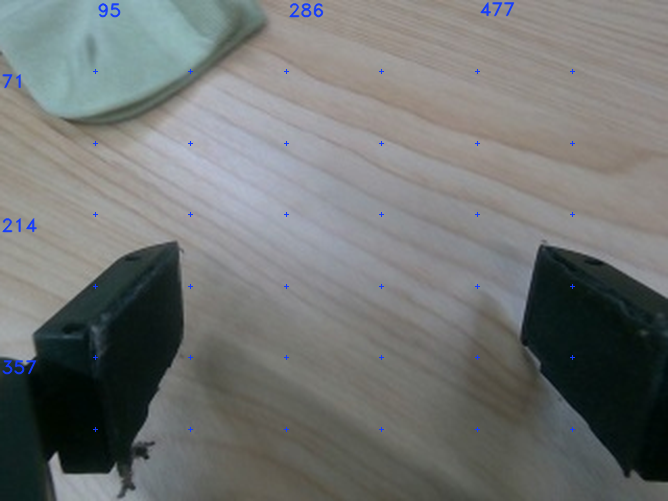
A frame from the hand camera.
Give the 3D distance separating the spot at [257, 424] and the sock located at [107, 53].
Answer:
Around 13.0 cm
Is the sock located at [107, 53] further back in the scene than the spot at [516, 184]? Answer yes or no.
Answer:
Yes
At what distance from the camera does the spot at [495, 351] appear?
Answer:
Around 10.8 cm
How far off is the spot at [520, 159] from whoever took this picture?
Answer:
Around 12.9 cm
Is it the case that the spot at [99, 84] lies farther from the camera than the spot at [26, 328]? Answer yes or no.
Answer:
Yes
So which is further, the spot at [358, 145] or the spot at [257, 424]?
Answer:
The spot at [358, 145]
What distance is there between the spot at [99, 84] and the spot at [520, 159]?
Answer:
Around 13.1 cm
